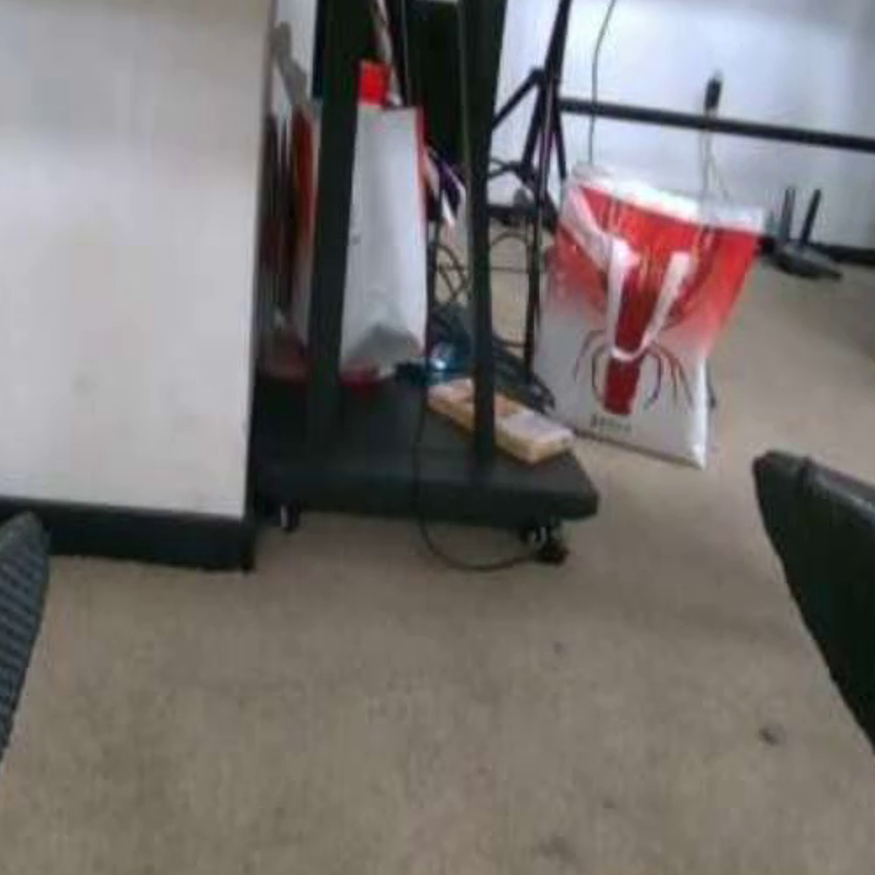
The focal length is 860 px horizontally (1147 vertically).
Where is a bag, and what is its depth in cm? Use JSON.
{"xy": [649, 273], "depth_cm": 127.8}
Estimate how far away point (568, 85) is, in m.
2.87
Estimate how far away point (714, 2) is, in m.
2.81
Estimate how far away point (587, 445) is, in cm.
135.4
